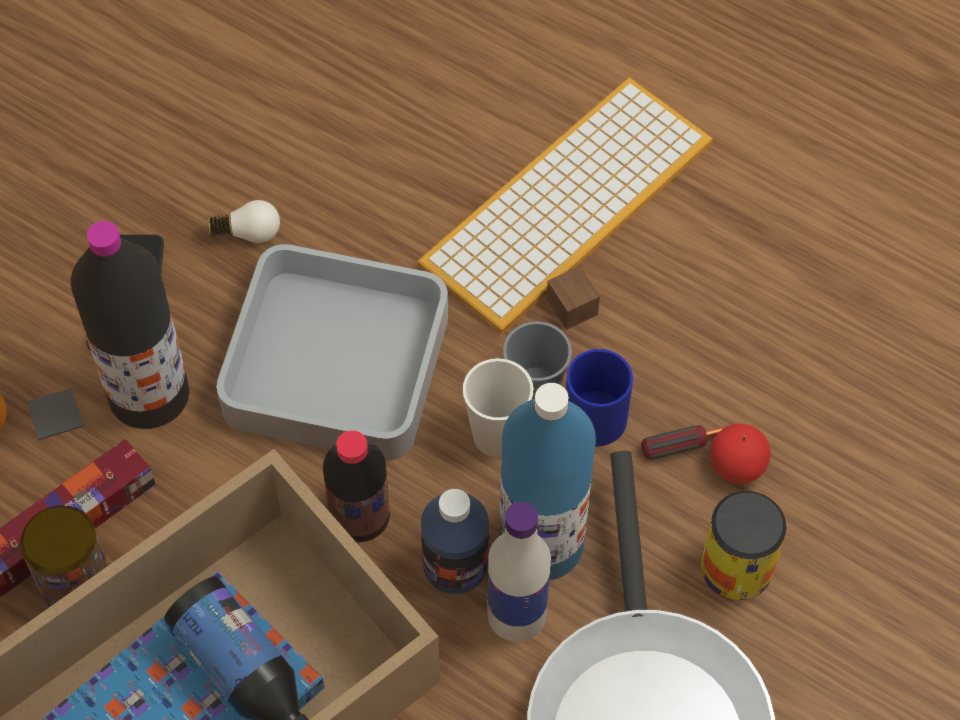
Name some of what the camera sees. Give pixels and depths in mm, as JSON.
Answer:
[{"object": "bin", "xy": [333, 350], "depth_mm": 2194}, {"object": "block", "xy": [573, 297], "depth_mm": 2186}]

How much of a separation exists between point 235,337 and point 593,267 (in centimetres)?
41.1

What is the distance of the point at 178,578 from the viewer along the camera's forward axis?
203.4 centimetres

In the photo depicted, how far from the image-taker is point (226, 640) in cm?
191.6

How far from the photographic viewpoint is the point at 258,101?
7.766 feet

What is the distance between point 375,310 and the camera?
87.38 inches

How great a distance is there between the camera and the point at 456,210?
2290mm

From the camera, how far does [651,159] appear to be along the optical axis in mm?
2306

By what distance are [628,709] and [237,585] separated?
41.8cm

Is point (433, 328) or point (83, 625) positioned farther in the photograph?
point (433, 328)

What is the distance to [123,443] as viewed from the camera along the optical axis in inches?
82.35

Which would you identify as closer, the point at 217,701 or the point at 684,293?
the point at 217,701

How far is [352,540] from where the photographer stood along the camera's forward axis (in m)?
1.951

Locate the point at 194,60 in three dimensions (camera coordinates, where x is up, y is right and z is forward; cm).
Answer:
(35.8, -34.1, 239.7)

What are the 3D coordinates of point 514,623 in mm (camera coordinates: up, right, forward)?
(-261, 34, 1986)

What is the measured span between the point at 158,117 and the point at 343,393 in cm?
43.8

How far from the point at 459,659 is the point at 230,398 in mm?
388

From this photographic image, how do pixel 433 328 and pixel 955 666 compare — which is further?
pixel 433 328
